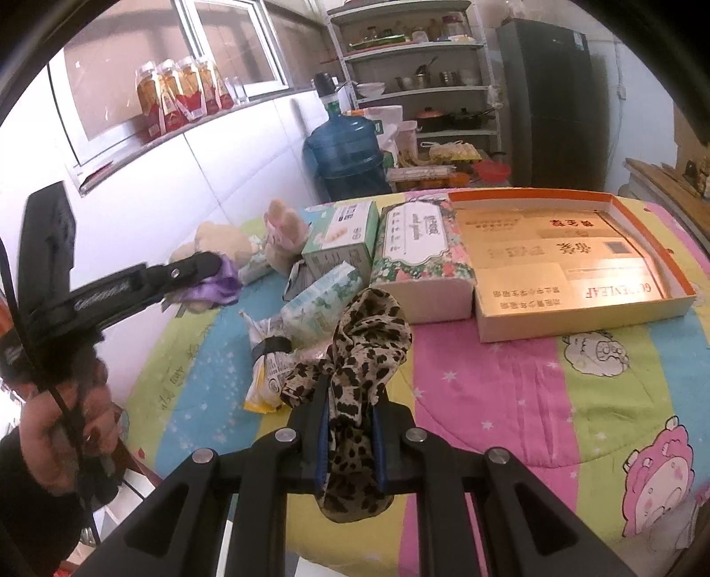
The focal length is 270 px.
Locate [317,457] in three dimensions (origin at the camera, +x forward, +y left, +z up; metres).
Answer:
(0.070, 0.010, -0.042)

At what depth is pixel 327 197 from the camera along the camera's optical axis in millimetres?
1087

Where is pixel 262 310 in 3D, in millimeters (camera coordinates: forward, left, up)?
(322, 109, -1)

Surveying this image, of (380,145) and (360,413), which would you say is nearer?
(360,413)

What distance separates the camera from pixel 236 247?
223 mm

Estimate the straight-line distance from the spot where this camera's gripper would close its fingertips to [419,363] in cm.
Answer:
10.4

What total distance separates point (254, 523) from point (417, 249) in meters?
0.219

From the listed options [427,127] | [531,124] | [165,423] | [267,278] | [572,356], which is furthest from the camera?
[427,127]

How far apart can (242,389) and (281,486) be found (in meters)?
0.211

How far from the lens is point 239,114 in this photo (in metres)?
0.543

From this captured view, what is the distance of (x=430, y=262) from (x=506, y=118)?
2.209m

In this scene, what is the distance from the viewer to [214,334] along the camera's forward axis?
0.320 metres

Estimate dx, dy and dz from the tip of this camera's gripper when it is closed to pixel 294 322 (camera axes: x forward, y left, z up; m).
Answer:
(0.093, 0.048, 0.026)

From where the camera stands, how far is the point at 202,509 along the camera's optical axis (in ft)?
0.143

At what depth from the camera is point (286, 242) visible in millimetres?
288

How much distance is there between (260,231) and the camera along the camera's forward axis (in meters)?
0.497

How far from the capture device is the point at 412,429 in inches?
3.12

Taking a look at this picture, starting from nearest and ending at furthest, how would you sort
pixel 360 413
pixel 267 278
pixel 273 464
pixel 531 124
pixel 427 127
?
pixel 273 464, pixel 360 413, pixel 267 278, pixel 531 124, pixel 427 127

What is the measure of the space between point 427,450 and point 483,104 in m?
2.408

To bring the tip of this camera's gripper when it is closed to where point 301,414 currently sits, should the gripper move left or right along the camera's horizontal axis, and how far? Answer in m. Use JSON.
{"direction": "left", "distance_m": 0.019}

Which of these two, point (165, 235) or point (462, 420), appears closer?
point (462, 420)

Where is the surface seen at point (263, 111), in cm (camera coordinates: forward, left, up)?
(63.8, 26.9, 60.8)

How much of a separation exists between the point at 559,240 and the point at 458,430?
0.259 metres

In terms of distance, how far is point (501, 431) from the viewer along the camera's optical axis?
0.518 feet

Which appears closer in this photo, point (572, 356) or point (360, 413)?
point (360, 413)

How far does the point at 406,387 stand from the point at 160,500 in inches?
7.43

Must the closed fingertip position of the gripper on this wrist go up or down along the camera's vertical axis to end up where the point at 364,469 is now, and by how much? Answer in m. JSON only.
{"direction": "down", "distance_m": 0.022}
